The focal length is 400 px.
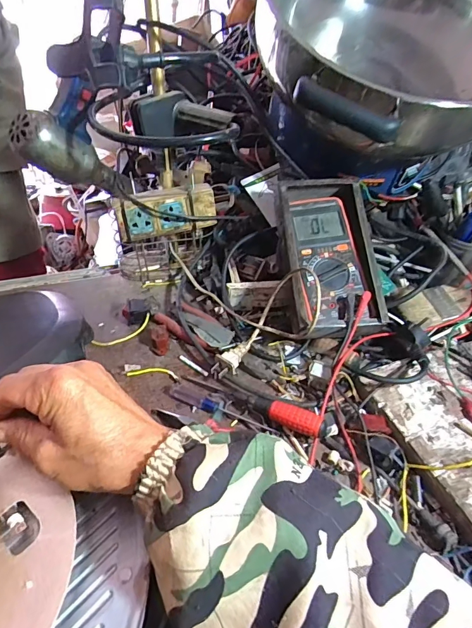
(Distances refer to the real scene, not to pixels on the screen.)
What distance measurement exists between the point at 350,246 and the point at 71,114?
36.8 centimetres

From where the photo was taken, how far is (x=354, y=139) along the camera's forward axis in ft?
1.688

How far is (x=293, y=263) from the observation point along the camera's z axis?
490 millimetres

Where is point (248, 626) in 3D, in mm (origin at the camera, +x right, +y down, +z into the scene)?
(7, 175, 221)

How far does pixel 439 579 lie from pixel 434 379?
0.259 m

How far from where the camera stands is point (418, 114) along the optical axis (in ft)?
1.509

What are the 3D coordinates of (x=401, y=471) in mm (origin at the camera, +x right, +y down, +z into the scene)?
(157, 149, 376)

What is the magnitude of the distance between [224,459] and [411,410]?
0.832ft

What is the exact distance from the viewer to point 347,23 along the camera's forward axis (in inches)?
22.83

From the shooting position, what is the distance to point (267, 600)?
0.720 ft

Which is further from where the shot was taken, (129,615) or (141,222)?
(141,222)

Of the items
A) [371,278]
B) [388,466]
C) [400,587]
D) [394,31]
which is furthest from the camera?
[394,31]

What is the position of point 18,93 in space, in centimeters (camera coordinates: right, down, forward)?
(-40.1, -40.5, 72.8)

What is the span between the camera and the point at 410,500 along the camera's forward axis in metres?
0.361

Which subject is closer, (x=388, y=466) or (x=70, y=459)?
(x=70, y=459)

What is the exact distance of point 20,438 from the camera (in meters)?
0.272

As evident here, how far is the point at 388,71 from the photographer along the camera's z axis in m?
0.623

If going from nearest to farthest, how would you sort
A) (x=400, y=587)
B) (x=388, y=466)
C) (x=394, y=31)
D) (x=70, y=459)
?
(x=400, y=587) < (x=70, y=459) < (x=388, y=466) < (x=394, y=31)

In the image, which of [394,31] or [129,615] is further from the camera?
[394,31]

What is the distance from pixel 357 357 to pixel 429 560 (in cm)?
27.1

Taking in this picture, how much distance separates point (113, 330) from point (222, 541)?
359 millimetres

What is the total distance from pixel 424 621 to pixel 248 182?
53.4 centimetres

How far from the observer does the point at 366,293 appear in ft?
1.560
